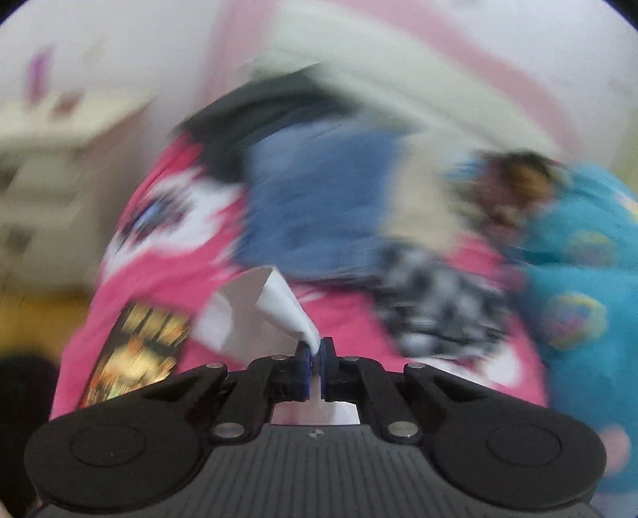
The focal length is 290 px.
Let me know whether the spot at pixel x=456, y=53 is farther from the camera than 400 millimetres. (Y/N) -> Y
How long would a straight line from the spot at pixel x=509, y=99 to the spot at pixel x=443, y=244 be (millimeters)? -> about 746 millimetres
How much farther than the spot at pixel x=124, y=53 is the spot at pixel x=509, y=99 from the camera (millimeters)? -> about 220 millimetres
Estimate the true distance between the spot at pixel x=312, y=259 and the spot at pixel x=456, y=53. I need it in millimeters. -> about 821 millimetres
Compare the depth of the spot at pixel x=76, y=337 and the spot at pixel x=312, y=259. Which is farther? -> the spot at pixel x=312, y=259
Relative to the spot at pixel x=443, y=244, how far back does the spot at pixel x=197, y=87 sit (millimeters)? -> about 182 millimetres
